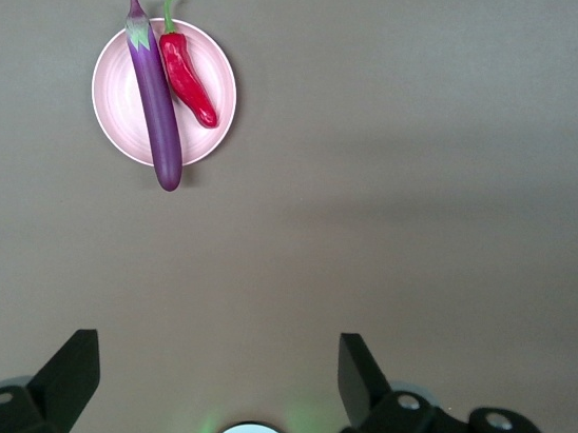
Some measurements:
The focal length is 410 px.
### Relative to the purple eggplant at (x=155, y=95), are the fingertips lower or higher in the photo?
lower

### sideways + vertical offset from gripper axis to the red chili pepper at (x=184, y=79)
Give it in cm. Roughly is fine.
left by 7; up by 19

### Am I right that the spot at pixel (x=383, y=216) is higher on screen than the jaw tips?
yes

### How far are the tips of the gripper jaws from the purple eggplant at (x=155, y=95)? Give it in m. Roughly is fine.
0.42

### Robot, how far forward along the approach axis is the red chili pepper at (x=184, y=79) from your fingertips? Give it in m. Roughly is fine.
0.38

